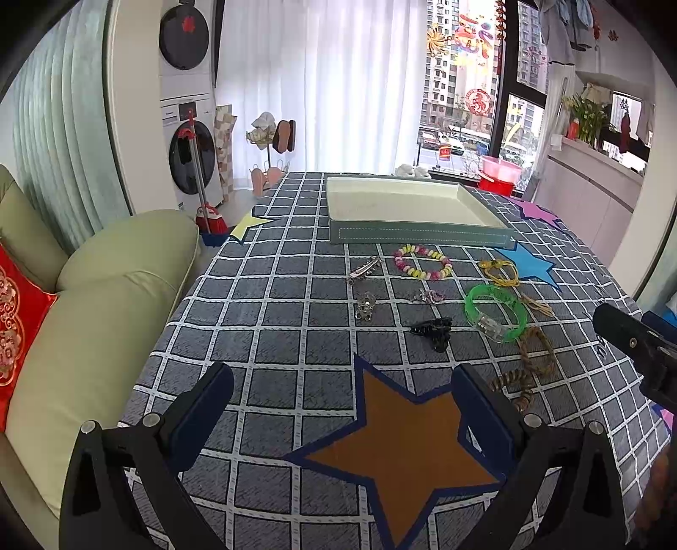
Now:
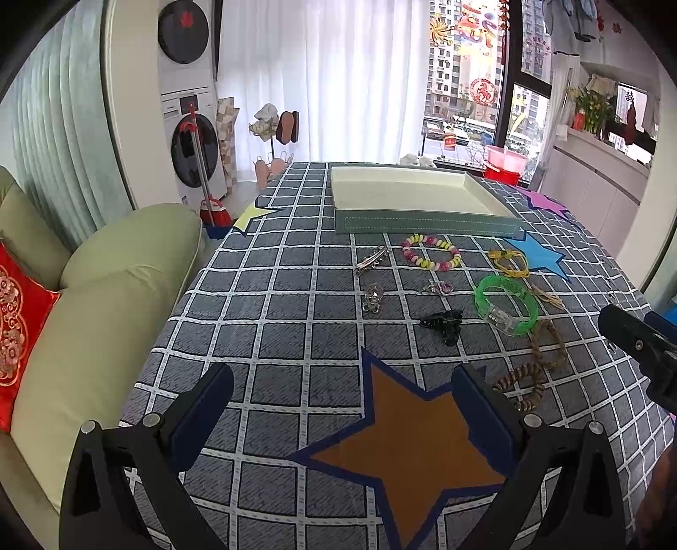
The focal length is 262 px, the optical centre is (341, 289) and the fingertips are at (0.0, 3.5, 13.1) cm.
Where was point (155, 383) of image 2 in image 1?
[154, 386]
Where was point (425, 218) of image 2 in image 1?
[418, 229]
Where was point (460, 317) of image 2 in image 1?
[449, 324]
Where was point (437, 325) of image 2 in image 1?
[427, 332]
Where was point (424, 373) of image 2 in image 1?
[414, 378]
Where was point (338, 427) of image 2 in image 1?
[332, 428]
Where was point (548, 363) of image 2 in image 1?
[537, 369]
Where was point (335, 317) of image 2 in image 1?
[329, 324]
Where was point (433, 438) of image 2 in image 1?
[423, 440]
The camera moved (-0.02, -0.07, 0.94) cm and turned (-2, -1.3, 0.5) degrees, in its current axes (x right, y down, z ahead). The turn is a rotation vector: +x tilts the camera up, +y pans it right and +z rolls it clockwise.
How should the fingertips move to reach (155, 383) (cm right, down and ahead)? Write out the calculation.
In image 1: (154, 386)
Lens distortion: too large to triangulate
Estimated depth: about 16.8 cm
Right of the camera: about -15.6 cm
Down from the camera: about 7.9 cm
Offset = (right, down, depth) - fingertips = (-15.6, 7.9, 16.8) - (0.0, 3.5, 13.1) = (-15.6, 4.4, 3.7) cm
Between the fingers? no
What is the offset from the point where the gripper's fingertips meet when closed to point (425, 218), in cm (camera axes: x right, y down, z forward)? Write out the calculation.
In image 1: (418, 229)
Lens distortion: small
Without the rotation = (418, 229) rotated by (2, 1.3, -0.5) degrees = (425, 218)
Parallax in x = 425 - 425 = 0 px, too small to triangulate
Estimated depth: about 31.8 cm
Right of the camera: about 11.0 cm
Down from the camera: about -9.1 cm
Offset = (right, down, depth) - fingertips = (11.0, -9.1, 31.8) - (0.0, 3.5, 13.1) = (11.0, -12.6, 18.7) cm
Between the fingers? no
